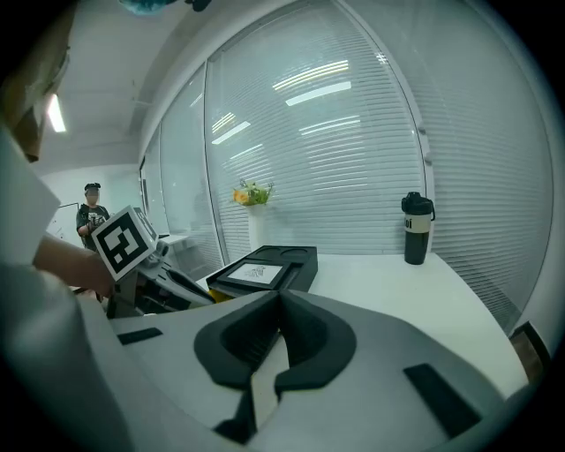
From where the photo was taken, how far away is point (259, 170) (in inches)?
24.11

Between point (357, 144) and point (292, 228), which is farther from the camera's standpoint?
point (292, 228)

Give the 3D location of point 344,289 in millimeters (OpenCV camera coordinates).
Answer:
(154, 166, 299)

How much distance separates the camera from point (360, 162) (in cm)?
41.3

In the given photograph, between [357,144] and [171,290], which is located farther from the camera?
[357,144]

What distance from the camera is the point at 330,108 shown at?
0.406 metres

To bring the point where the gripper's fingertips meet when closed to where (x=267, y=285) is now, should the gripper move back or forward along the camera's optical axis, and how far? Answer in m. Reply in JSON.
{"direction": "forward", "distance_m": 0.133}

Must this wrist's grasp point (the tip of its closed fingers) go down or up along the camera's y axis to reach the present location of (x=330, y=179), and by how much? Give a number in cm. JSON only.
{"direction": "up", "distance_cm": 21.9}

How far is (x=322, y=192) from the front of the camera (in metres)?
0.502

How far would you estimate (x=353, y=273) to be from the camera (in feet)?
1.175

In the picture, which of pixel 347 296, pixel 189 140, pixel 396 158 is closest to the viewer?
pixel 347 296

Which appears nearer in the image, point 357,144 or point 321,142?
point 357,144

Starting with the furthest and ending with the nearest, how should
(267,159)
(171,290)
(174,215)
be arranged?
(174,215) → (267,159) → (171,290)

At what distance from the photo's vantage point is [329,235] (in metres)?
0.520

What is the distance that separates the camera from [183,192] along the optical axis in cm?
100.0

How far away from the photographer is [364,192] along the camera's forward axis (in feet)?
1.408

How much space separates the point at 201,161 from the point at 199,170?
7.1cm

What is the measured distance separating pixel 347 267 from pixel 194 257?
51.80 inches

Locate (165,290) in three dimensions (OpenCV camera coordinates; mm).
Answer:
(-149, 84, 126)

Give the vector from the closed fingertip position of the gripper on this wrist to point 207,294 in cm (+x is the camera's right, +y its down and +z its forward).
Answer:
(-11.8, 6.3, 7.9)

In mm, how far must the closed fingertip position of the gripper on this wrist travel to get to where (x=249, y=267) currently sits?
249

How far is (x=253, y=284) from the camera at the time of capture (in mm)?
249

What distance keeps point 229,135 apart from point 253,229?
0.579 metres

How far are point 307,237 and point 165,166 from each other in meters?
1.706

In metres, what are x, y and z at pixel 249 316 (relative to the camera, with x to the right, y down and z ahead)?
(-0.020, 0.055, 0.069)

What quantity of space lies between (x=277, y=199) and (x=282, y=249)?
0.862 ft

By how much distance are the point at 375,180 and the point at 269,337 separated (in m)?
0.519
